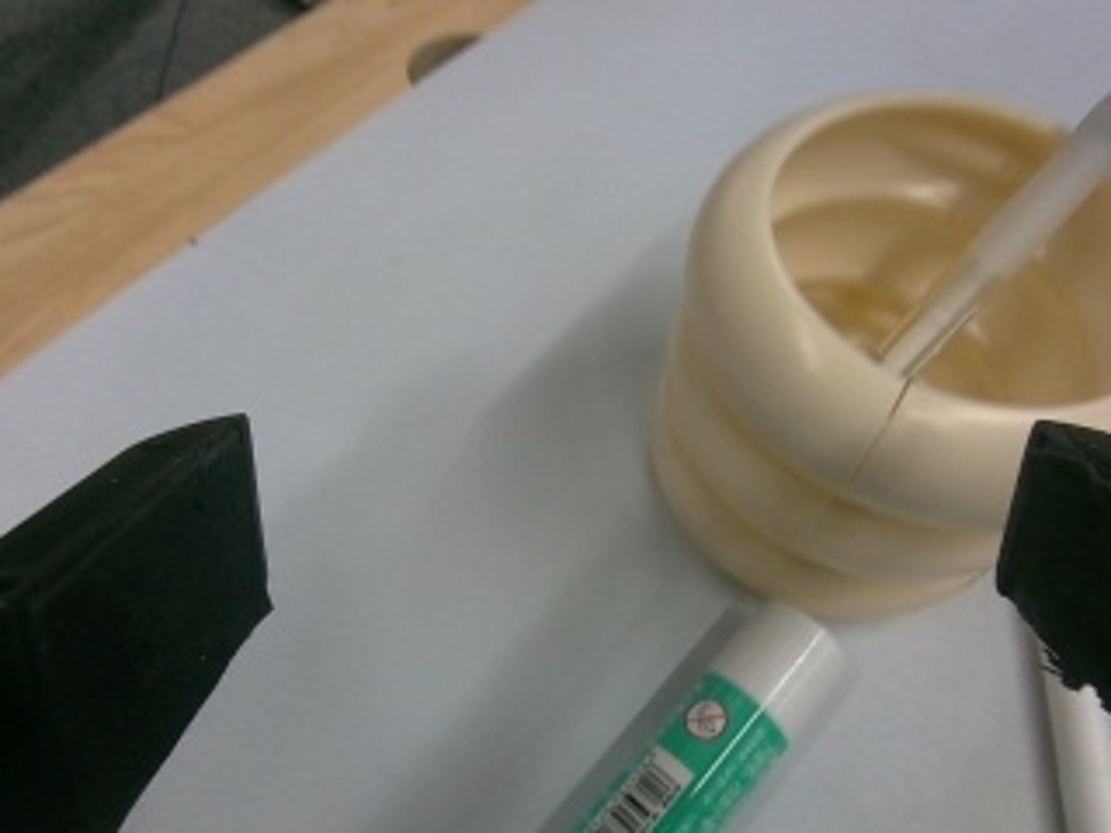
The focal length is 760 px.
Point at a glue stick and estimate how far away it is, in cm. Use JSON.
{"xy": [762, 695], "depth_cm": 17.3}
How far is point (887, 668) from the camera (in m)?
0.201
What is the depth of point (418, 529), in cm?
21.8
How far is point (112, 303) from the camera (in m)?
0.256
